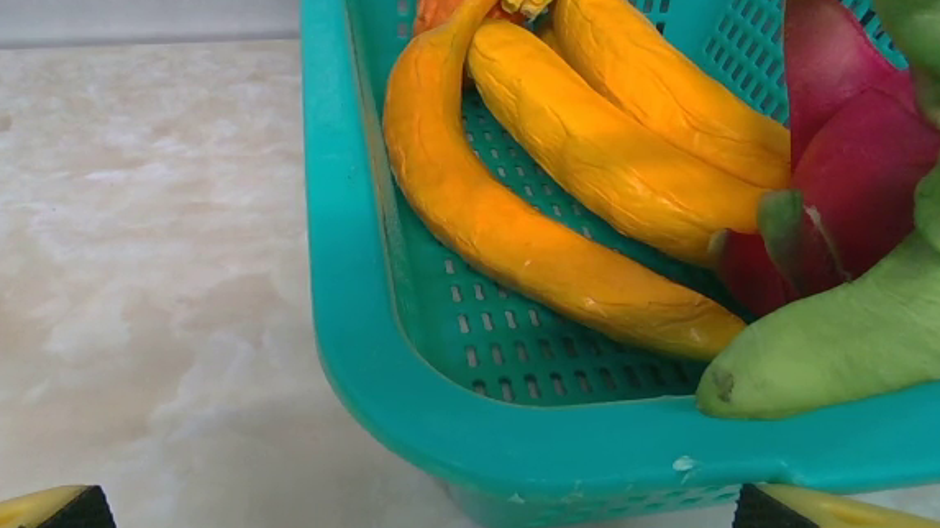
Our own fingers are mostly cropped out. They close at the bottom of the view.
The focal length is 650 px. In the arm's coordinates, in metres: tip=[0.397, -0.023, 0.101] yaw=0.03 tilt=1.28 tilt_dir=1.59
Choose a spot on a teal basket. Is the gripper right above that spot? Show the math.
Teal basket: pixel (342, 286)
Where the gripper would land: (427, 517)
Offset right in the image ≈ -0.015 m
Offset up in the image ≈ 0.031 m
Image right, in the arm's axes = (cos(yaw), sin(yaw)) = (cos(0.03), sin(0.03)) = (1.000, 0.030)
Image up, in the arm's axes = (-sin(yaw), cos(yaw)) = (-0.030, 1.000)
Move = offset right × image right + offset up × image up = -0.015 × (1.000, 0.030) + 0.031 × (-0.030, 1.000) = (-0.016, 0.031) m
Target = tip + move = (0.397, -0.023) + (-0.016, 0.031) = (0.381, 0.008) m
Distance to move = √((-0.016)² + 0.031²) = 0.035 m
Lined up (within 0.02 m)? 0.035 ≥ 0.02, so no
